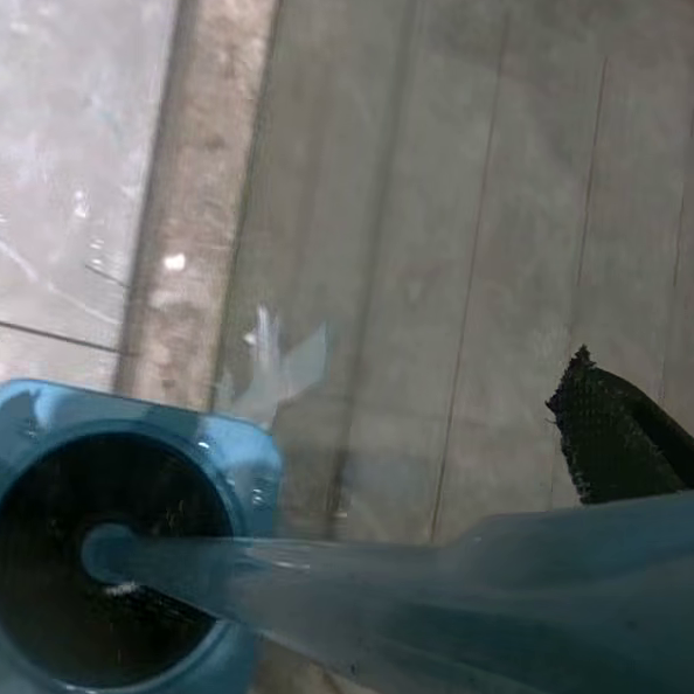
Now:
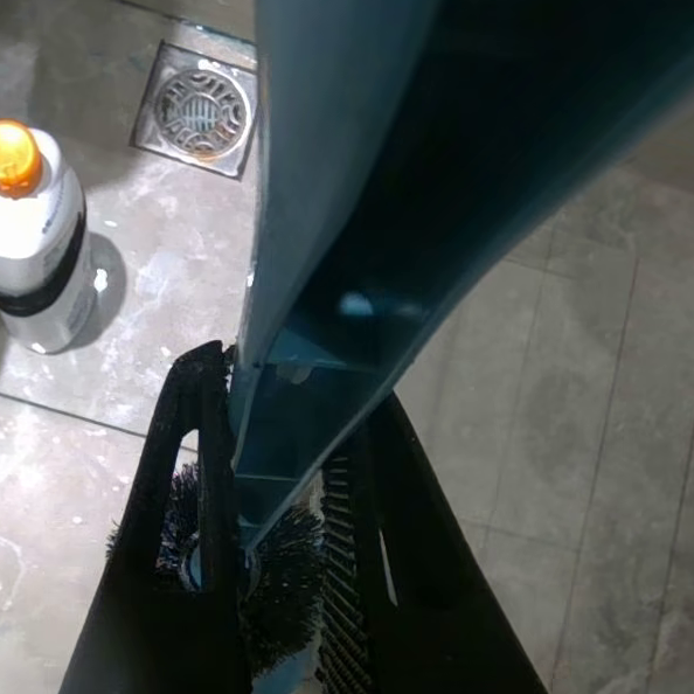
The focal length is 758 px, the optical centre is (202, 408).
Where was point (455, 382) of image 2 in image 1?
[400, 216]
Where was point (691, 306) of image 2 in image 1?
[663, 123]
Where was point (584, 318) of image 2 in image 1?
[551, 132]
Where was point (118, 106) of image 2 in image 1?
out of view
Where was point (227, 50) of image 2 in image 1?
out of view
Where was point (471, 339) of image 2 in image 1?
[417, 156]
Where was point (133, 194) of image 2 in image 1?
out of view
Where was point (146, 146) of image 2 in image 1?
out of view
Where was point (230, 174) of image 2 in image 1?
out of view
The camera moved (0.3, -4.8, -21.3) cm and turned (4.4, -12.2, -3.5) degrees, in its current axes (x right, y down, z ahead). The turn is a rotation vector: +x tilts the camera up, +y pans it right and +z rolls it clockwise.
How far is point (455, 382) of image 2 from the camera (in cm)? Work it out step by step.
In image 1: (400, 216)
Lens distortion: small
Corrected for the turn = (400, 216) rotated by (-4.4, 12.2, 3.5) degrees = (591, 282)
Shift in x = 591 - 455 = 136 px
Pixels from centre = 591 - 202 = 389 px
Depth = (focal length × move right - pixels from centre × move ahead) / shift = (758 × 0.3 - 389 × (-21.3)) / 136 = (227.4 - (-8285.7)) / 136 = 8513.1 / 136 = 62.6 cm
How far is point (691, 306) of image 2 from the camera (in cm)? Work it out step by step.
In image 1: (663, 123)
Lens distortion: small
Corrected for the turn = (663, 123) rotated by (-4.4, 12.2, 3.5) degrees = (922, 182)
Shift in x = 922 - 691 = 231 px
Pixels from centre = 922 - 202 = 720 px
Depth = (focal length × move right - pixels from centre × move ahead) / shift = (758 × 0.3 - 720 × (-21.3)) / 231 = (227.4 - (-15336)) / 231 = 15563.4 / 231 = 67.4 cm
